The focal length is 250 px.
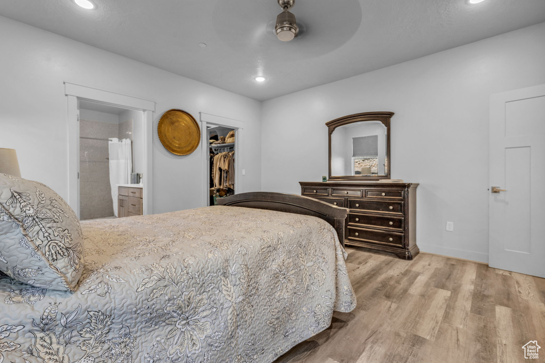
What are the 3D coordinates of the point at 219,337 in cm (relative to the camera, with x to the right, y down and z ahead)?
(-21, 63, 100)

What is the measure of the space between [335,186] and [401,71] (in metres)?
1.87

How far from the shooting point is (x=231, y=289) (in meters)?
1.06

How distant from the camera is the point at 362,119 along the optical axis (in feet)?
12.4

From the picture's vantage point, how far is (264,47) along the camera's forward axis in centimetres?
300

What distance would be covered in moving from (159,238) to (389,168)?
3327 mm

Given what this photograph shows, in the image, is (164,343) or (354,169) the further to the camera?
(354,169)

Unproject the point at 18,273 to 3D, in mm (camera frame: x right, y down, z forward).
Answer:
(-673, 243, 656)

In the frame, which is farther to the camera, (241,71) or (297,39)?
(241,71)

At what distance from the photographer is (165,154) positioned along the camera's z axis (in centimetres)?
367

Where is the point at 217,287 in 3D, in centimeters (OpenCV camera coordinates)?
(-23, 44, 101)

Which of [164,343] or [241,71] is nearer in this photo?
[164,343]

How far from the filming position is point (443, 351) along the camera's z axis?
145 centimetres

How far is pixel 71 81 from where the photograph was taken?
9.22 feet

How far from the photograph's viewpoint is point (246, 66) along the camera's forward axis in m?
3.52

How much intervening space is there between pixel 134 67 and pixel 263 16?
200cm

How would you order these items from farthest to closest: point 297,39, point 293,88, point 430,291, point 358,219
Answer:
1. point 293,88
2. point 358,219
3. point 297,39
4. point 430,291

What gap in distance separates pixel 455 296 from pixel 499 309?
0.95 ft

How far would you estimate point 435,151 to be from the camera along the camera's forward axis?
324 centimetres

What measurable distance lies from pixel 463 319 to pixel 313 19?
2845mm

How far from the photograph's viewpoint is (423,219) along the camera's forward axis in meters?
3.35

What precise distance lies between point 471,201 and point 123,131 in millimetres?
6245

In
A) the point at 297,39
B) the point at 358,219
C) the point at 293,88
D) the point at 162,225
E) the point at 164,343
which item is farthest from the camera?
the point at 293,88
